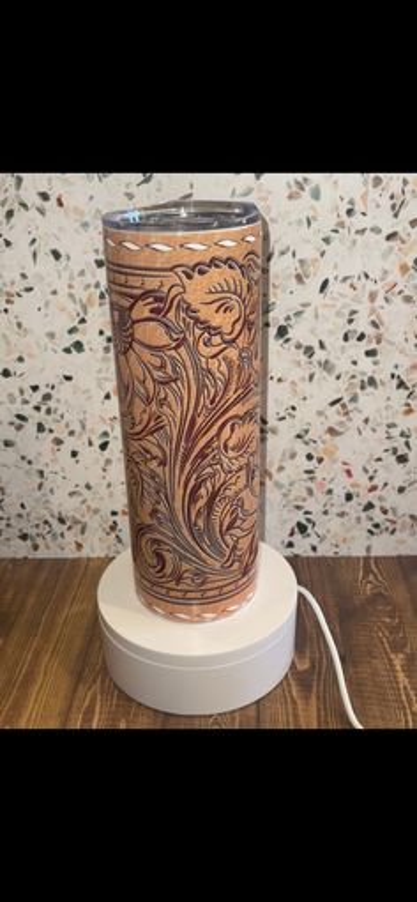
1. What size is the brown leather-look tumbler at (x=188, y=400) along its longest edge? Measure in cm. No need to be exact.
21 centimetres
2. Estimate the distance from the camera to the white cylindrical stand at (x=198, y=646). Measure in cm. No need to be exact.
53 centimetres
3. Looking at the brown leather-look tumbler at (x=188, y=400), how wide is it? Measure in cm. No need to be exact.
7 centimetres
4. Give your best guess for how wide the white cylindrical stand at (x=198, y=646) is. Measure in cm. No need to be exact.
10 centimetres
5. What's the distance to the brown leather-look tumbler at (x=188, y=400) from the camera position? Measure in cm. No need to be exact.
49 centimetres
